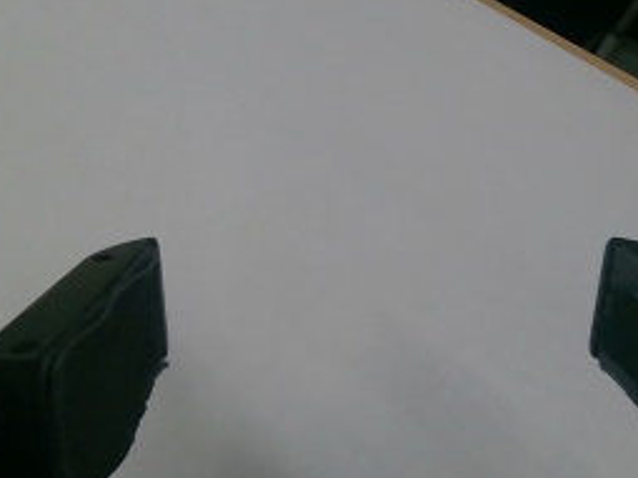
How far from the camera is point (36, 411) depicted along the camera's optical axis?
6.3 cm

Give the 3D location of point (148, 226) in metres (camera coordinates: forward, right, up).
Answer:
(0.172, -0.053, 0.004)

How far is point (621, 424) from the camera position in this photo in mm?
166

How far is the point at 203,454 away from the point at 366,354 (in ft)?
0.178

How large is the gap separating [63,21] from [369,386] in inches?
8.27

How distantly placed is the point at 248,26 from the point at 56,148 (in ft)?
0.469

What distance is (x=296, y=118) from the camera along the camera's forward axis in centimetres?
23.7

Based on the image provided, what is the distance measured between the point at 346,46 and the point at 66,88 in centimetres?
15.5

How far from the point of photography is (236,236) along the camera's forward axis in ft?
0.587

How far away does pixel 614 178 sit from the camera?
11.00 inches

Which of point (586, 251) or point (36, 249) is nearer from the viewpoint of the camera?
point (36, 249)

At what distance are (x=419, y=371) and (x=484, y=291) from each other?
0.047 meters

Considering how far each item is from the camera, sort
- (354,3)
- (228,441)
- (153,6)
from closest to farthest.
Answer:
(228,441), (153,6), (354,3)

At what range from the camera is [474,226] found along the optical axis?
0.217 metres

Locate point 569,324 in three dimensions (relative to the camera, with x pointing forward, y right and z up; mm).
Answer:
(191, 89, -30)

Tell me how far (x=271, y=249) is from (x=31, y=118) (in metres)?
0.098

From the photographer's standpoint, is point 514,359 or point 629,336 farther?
point 514,359

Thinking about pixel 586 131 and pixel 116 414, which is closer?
pixel 116 414

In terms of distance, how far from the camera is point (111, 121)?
0.667 ft

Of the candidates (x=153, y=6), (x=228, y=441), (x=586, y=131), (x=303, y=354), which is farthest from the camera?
(x=586, y=131)

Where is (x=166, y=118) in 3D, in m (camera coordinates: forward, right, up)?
(0.213, -0.059, 0.047)

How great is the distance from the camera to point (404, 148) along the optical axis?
24.3 cm

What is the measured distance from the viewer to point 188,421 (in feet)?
0.433
